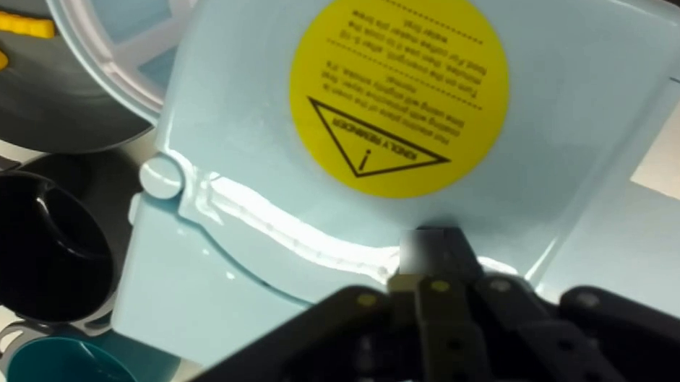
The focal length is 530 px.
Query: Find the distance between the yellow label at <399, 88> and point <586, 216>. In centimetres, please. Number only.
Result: 7.2
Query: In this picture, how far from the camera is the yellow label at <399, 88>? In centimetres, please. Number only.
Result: 15.7
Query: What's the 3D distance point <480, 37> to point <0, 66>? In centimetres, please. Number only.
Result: 36.7
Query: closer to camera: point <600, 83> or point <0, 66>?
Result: point <600, 83>
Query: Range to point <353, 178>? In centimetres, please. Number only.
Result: 16.8
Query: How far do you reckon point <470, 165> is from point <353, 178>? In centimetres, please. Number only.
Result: 3.6
